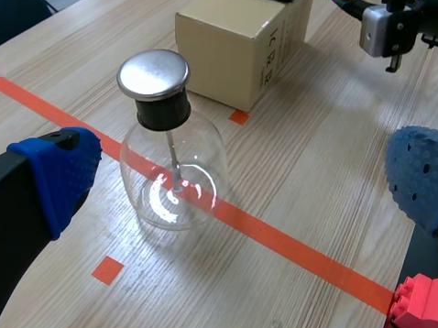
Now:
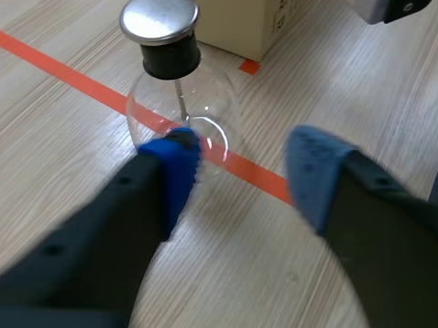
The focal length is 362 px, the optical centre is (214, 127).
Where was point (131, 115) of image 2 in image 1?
[124, 162]
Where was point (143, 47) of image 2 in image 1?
[137, 101]
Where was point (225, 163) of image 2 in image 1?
[214, 210]
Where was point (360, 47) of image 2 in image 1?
[343, 100]
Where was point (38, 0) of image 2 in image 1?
[42, 49]
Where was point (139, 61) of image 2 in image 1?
[134, 111]
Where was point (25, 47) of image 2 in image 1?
[26, 93]
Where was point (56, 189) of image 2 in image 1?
hidden
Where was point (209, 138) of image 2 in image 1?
[198, 185]
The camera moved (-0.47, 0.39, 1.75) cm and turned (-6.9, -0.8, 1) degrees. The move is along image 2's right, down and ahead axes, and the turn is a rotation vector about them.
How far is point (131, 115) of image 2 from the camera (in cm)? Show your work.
In image 1: (124, 162)
Lens distortion: small
With the camera's turn undone = (124, 162) rotated by (6.9, 0.8, -1) degrees = (130, 120)
Shift in y = 120 - 115 = 5 px, too small to triangulate
Depth ≈ 27.2 cm
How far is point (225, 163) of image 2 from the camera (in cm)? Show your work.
In image 1: (214, 210)
Lens distortion: small
With the camera's turn undone = (214, 210) rotated by (6.9, 0.8, -1) degrees = (220, 165)
Shift in x = 220 - 225 = -5 px, too small to triangulate
Depth ≈ 31.7 cm
